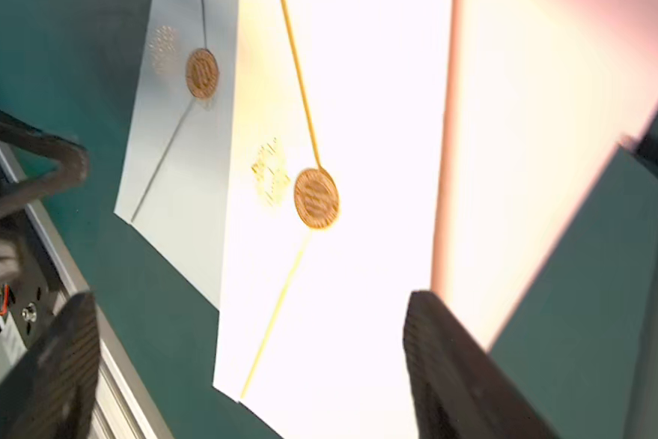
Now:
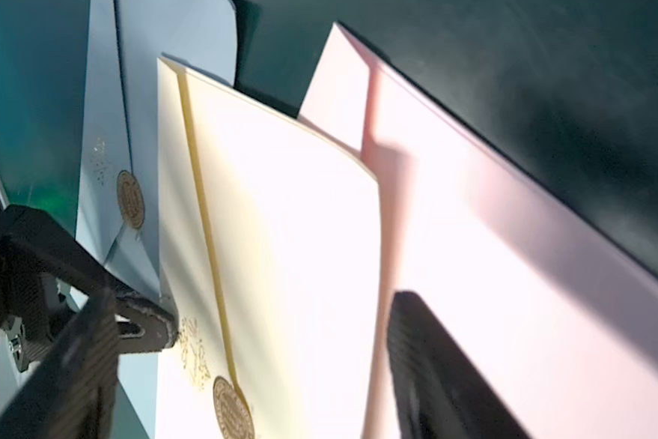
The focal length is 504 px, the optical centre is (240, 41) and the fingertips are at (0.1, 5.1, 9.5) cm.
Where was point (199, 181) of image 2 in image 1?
[286, 9]
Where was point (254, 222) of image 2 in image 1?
[339, 15]
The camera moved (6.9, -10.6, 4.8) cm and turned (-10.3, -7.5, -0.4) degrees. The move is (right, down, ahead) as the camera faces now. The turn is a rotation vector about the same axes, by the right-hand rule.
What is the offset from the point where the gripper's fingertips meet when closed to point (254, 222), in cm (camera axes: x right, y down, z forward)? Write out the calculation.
In image 1: (339, 15)
Lens distortion: small
Without the rotation = (339, 15) rotated by (10.3, 7.5, 0.4) degrees = (414, -80)
Disparity in y = -80 − 222 = -302 px
Pixels from centre = -80 − 41 = -121 px
Depth = (focal length × move down − pixels from centre × move ahead) ÷ disparity = (504 × (-10.6) − (-121) × 4.8) ÷ (-302) = (-5342.4 − (-580.8)) ÷ (-302) = -4761.6 ÷ (-302) = 15.8 cm
Right of the camera ≈ 0.4 cm
Down from the camera ≈ 5.3 cm
Offset = (right, down, depth) − fingertips = (0.4, 5.3, 15.8) − (0.1, 5.1, 9.5) = (0.3, 0.2, 6.3) cm
Between the fingers? no
